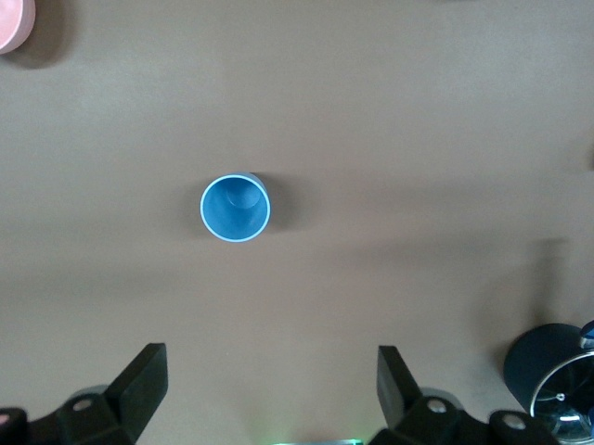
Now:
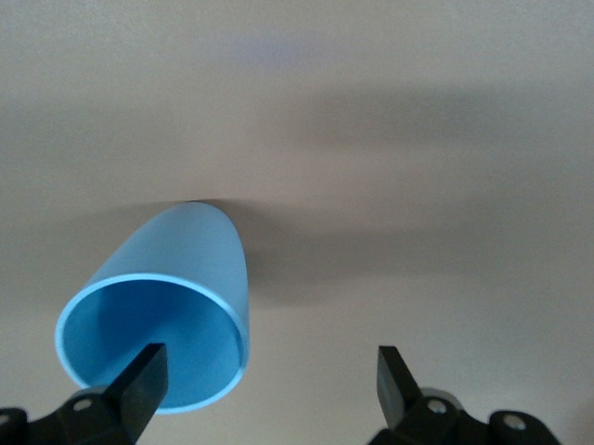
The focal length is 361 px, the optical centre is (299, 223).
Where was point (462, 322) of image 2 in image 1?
[385, 238]
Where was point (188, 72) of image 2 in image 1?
[241, 115]
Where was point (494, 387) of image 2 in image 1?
[414, 285]
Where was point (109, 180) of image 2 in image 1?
[204, 164]
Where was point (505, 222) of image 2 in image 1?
[394, 178]
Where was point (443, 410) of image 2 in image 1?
on the gripper
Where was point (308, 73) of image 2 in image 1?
[291, 113]
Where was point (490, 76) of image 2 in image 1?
[370, 109]
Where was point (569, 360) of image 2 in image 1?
[454, 263]
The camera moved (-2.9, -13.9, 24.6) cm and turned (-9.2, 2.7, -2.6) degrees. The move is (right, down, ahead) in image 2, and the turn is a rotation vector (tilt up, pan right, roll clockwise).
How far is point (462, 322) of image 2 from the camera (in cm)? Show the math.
In image 1: (385, 238)
Lens distortion: small
With the camera's turn undone = (385, 238) rotated by (9.2, -2.7, 2.6) degrees = (368, 183)
Disparity in y = 183 - 322 = -139 px
Pixels from centre = 183 - 223 = -40 px
Depth = (focal length * move down - pixels from centre * move ahead) / disparity = (361 * (-13.9) - (-40) * 24.6) / (-139) = (-5017.9 - (-984)) / (-139) = -4033.9 / (-139) = 29.0 cm
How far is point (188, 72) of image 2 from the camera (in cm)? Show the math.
In image 1: (241, 115)
Lens distortion: small
With the camera's turn undone = (241, 115) rotated by (9.2, -2.7, 2.6) degrees = (226, 44)
Disparity in x = 226 - 188 = 38 px
Pixels from centre = 226 - 299 = -73 px
Depth = (focal length * move right - pixels from centre * move ahead) / disparity = (361 * (-2.9) - (-73) * 24.6) / 38 = (-1046.9 - (-1795.8)) / 38 = 748.9 / 38 = 19.7 cm
